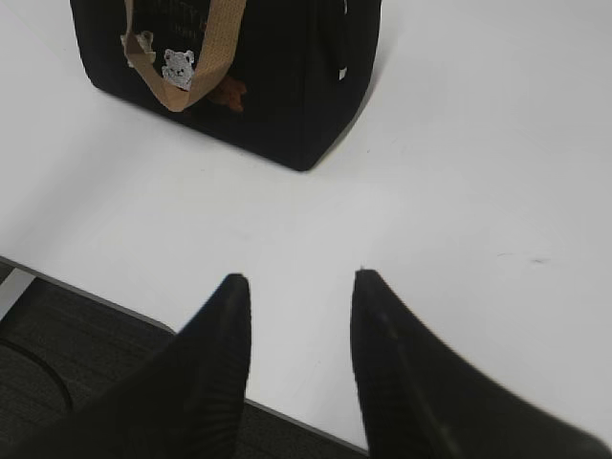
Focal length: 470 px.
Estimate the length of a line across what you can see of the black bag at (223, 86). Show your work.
True size ≈ 29.7 cm
Edge pixels: (95, 86), (368, 86)
Size in the image = 368 − 95 = 273 px
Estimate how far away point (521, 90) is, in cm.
52.2
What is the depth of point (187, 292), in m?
0.380
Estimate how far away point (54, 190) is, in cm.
44.5
